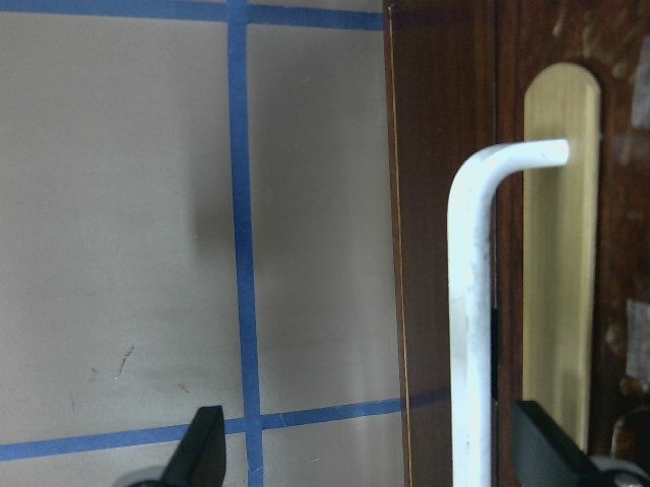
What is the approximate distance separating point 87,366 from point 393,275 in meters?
0.189

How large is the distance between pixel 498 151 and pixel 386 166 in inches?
6.24

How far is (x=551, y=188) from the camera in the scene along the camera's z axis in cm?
14.0

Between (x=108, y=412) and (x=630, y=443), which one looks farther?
(x=108, y=412)

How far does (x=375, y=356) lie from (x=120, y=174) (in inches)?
7.44

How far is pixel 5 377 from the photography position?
26.1 cm

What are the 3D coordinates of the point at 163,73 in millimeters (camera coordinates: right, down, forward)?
(-89, -93, 253)

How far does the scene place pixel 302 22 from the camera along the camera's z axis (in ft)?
0.865

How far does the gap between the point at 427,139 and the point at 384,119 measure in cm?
5.6

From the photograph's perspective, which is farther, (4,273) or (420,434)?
(420,434)

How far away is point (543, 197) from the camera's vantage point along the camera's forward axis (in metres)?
0.144

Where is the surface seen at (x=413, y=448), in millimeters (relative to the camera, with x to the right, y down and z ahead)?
(55, 131, 303)

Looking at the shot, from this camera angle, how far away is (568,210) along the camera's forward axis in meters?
0.134

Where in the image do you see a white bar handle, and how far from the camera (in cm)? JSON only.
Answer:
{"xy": [472, 324], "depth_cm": 13.7}

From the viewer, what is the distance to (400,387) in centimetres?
31.3

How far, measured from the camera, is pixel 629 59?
0.373 feet

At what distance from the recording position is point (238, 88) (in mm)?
262

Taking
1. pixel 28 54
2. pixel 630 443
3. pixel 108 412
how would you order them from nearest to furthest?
pixel 630 443 < pixel 28 54 < pixel 108 412
